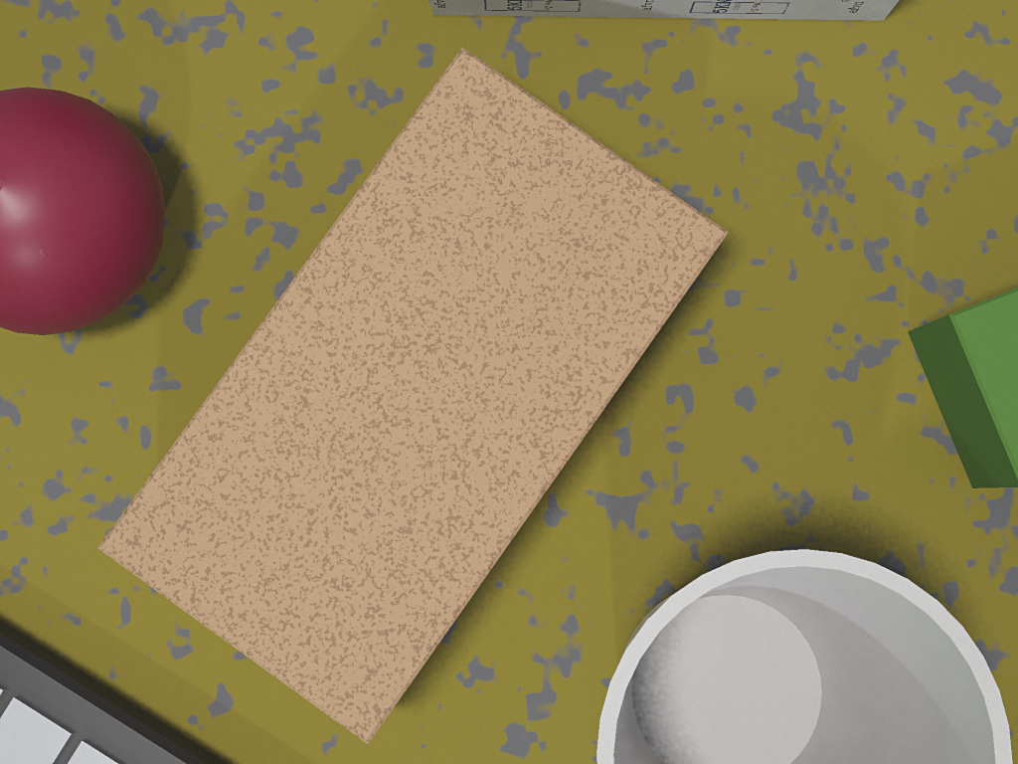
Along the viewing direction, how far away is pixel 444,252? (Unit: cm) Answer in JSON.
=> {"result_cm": 30.4}
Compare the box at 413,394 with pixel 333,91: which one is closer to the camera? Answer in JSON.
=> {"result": "box at 413,394"}
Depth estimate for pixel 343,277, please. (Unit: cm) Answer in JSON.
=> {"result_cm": 30.3}
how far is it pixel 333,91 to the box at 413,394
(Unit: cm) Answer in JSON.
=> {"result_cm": 10.0}
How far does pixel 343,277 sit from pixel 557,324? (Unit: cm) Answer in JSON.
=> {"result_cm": 4.7}
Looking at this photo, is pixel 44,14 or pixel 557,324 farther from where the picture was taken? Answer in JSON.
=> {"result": "pixel 44,14"}
